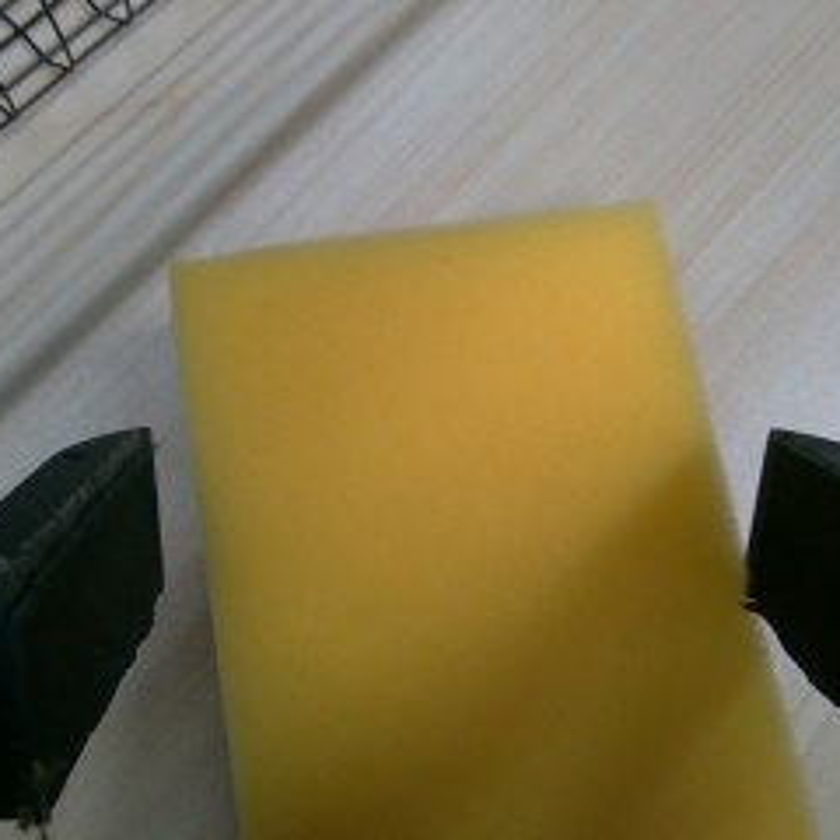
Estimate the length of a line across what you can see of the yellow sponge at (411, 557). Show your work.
Physical size ≈ 5.9 cm
Edges: (212, 583), (726, 518)
Apparent size = √((726 − 212)² + (583 − 518)²) = 518 px
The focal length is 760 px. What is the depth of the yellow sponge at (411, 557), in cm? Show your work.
Distance = focal length × physical size / apparent size = 760 × 5.9 / 518 = 8.7 cm
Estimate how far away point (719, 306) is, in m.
0.139
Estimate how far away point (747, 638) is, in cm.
8.7
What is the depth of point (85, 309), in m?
0.130
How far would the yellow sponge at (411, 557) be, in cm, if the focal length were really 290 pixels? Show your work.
Distance = focal length × physical size / apparent size = 290 × 5.9 / 518 = 3.3 cm
